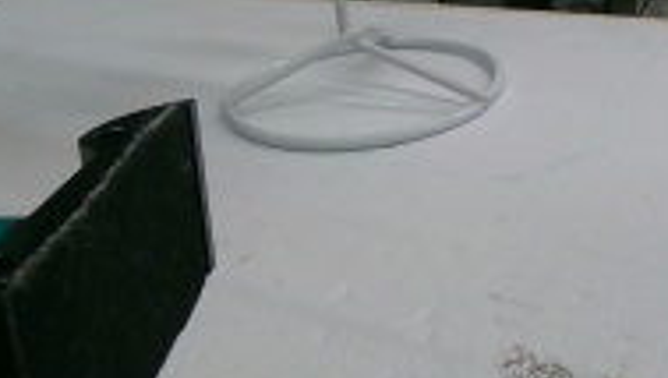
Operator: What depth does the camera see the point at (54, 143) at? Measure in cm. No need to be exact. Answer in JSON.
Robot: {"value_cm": 38}
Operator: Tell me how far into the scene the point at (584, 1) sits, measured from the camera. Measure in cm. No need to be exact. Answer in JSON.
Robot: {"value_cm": 167}
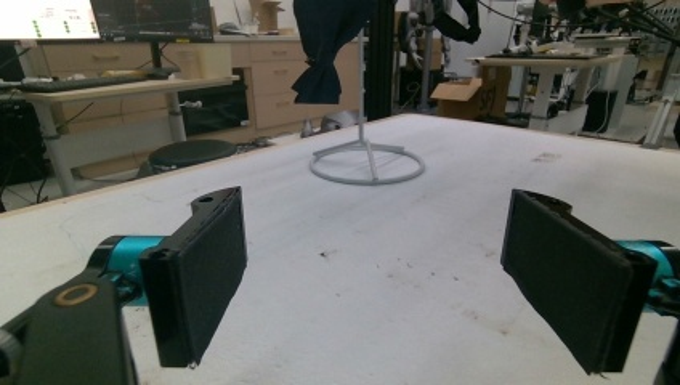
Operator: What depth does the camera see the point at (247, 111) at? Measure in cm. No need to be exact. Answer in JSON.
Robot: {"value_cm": 291}
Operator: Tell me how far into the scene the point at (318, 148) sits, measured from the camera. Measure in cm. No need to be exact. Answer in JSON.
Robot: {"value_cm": 49}
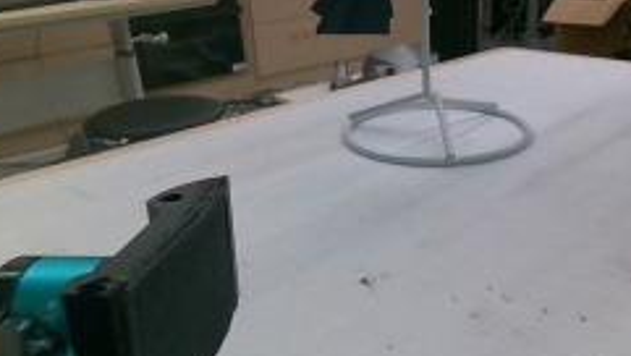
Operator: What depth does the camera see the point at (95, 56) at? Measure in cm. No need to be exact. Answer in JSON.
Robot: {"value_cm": 233}
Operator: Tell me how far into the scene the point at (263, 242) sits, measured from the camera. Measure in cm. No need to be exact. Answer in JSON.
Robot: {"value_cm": 28}
